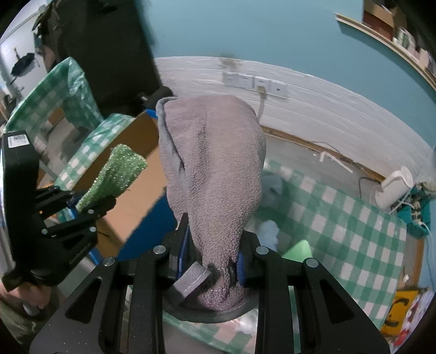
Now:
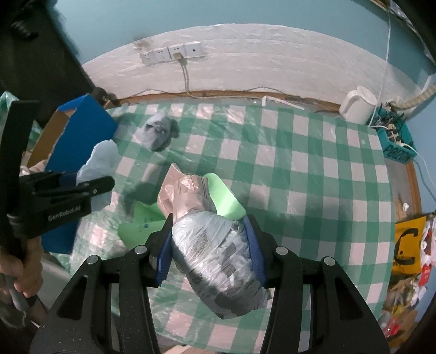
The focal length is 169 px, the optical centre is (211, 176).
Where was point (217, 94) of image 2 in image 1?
[283, 135]
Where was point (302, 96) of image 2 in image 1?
[354, 160]
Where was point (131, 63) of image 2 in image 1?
[209, 76]
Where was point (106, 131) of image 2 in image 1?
hidden
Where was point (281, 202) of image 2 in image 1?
[338, 268]
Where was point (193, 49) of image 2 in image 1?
[278, 89]
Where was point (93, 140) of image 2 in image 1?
hidden
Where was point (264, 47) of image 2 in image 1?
[340, 109]
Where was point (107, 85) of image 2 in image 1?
[175, 87]
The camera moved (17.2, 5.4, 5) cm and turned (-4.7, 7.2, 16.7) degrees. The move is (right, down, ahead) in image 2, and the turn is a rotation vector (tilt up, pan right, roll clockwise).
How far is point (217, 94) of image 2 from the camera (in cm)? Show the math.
Same point in image 1: (283, 135)
Lens distortion: too large to triangulate
Depth by eye ≈ 84.3 cm
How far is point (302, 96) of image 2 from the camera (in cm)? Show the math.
Same point in image 1: (354, 160)
Lens distortion: too large to triangulate
Depth by eye ≈ 72.3 cm
